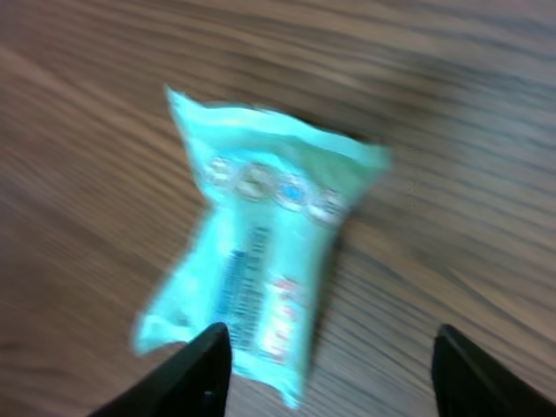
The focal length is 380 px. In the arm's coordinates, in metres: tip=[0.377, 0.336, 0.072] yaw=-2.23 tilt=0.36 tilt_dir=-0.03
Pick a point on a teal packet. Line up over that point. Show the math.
Teal packet: at (285, 174)
Where the gripper would land: (367, 261)
Error right in the picture ≈ -0.027 m
Error up in the picture ≈ 0.041 m
Picture right, in the arm's axes = (cos(yaw), sin(yaw)) = (cos(-2.23), sin(-2.23)) = (-0.612, -0.790)
Picture up, in the arm's axes = (-sin(yaw), cos(yaw)) = (0.790, -0.612)
Move = error right * picture right + error up * picture up = -0.027 * (-0.612, -0.790) + 0.041 * (0.790, -0.612) = (0.049, -0.004) m
Goal = tip + move = (0.377, 0.336) + (0.049, -0.004) = (0.426, 0.332) m
Distance to move = sqrt(0.049^2 + (-0.004)^2) = 0.049 m
Already lined up (within 0.02 m)? 0.049 >= 0.02, so no
